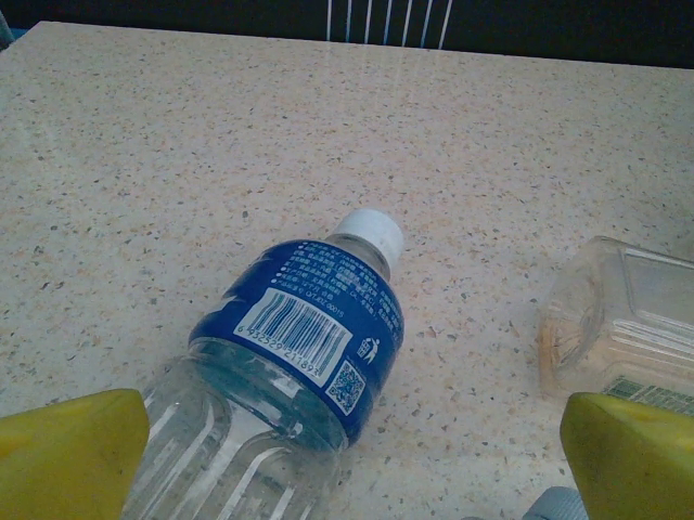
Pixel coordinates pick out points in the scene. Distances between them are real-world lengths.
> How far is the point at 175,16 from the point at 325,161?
approx. 10 inches
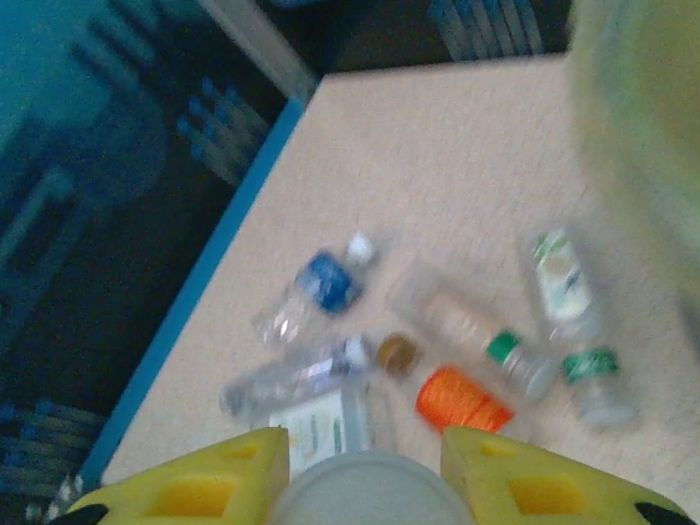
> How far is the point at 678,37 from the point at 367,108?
approx. 21 inches
